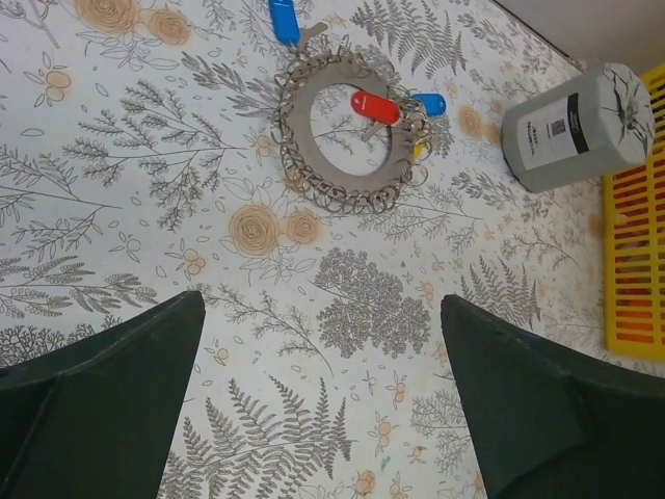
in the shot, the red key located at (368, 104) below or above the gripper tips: Above.
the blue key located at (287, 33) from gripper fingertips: 27.8 cm.
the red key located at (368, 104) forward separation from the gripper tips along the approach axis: 26.2 cm.
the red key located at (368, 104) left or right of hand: Right.
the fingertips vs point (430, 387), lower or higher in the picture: Higher.
